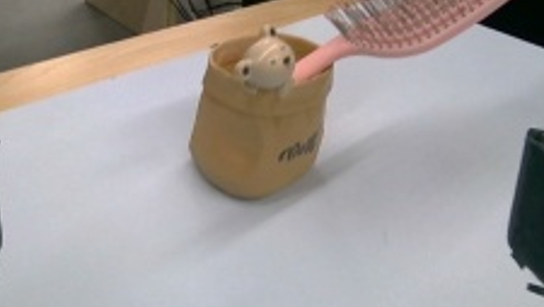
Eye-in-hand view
Looking through the camera, the spot at x=100, y=112 is about 37.8 centimetres away.
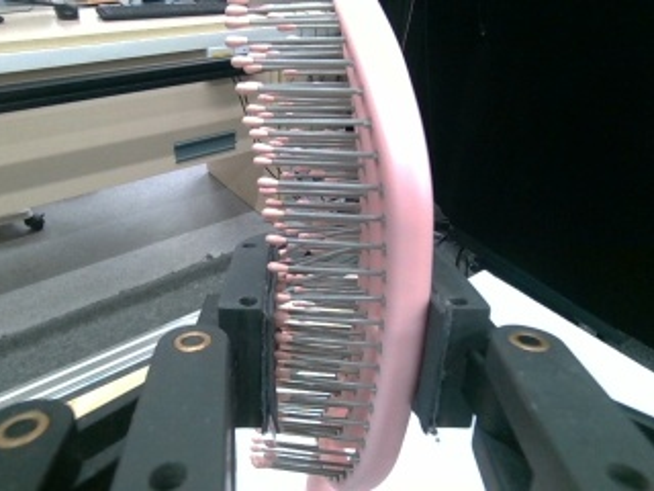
Looking through the camera, the spot at x=460, y=54 is about 127.5 centimetres away.
